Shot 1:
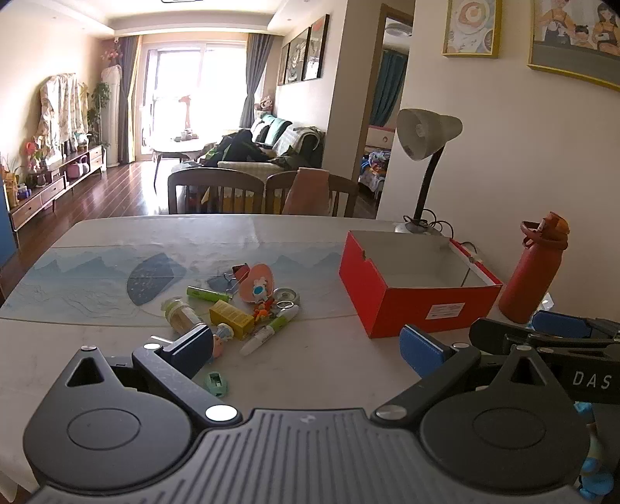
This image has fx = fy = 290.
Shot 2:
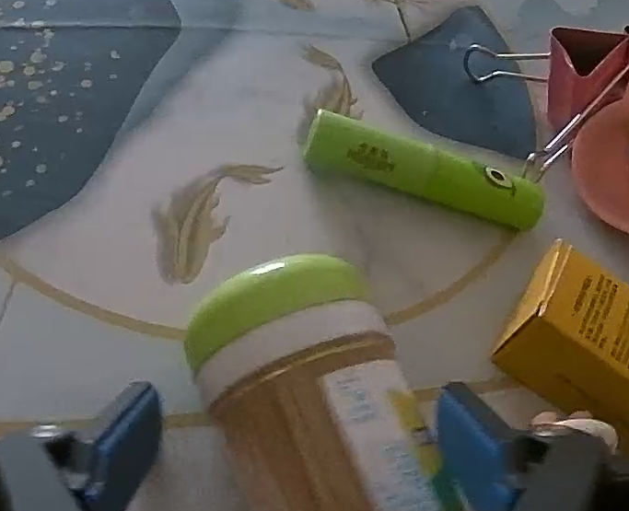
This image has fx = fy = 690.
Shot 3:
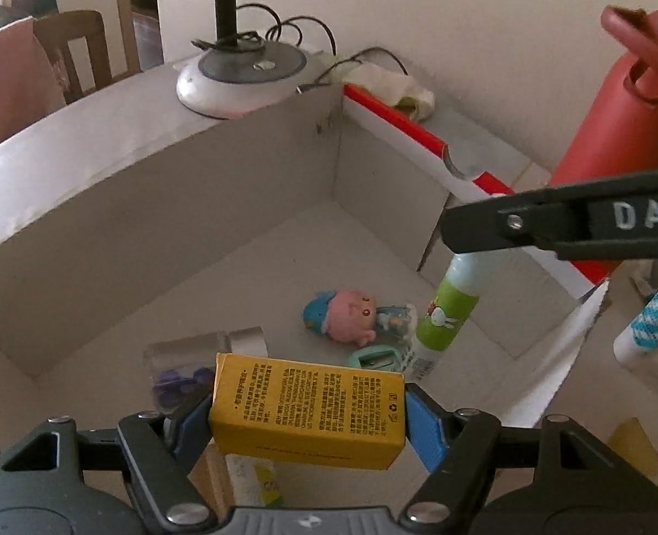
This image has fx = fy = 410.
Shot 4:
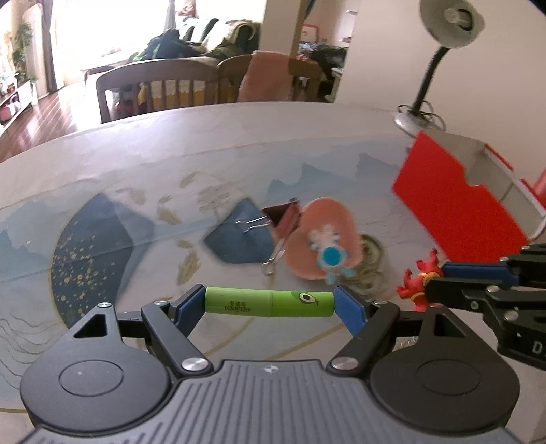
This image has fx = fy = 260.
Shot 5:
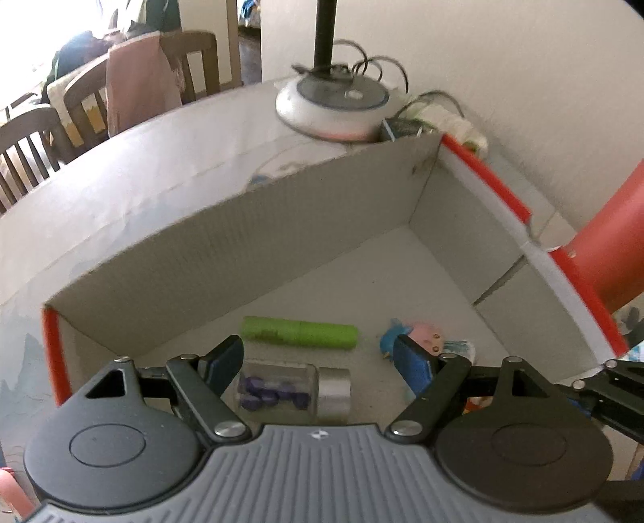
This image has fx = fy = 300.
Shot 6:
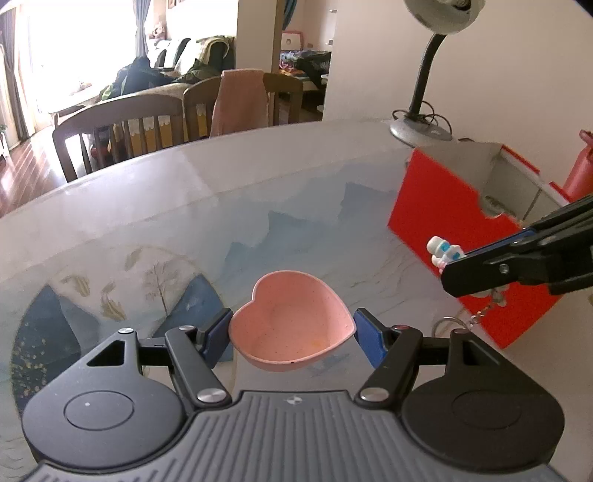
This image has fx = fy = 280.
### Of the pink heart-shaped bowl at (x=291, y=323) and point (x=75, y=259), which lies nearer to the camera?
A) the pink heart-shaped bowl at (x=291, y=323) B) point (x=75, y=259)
A

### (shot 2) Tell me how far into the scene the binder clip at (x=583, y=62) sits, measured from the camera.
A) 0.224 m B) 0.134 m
A

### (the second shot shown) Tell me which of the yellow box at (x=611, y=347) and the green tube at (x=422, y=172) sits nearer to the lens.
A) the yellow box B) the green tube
A

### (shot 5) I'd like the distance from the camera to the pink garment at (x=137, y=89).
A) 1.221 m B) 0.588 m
B

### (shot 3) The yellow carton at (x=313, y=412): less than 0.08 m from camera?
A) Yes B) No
B

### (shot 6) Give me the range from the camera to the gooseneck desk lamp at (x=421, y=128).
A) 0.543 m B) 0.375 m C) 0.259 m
A

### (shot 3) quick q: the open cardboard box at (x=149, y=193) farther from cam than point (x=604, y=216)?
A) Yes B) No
A

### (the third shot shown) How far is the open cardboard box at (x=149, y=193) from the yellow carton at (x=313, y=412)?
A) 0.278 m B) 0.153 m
B

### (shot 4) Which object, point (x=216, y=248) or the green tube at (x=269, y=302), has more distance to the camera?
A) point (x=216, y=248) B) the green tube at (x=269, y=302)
A

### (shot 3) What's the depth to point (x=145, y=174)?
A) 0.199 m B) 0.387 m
A

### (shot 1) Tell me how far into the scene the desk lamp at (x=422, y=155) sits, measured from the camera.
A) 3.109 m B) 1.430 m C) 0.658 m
C

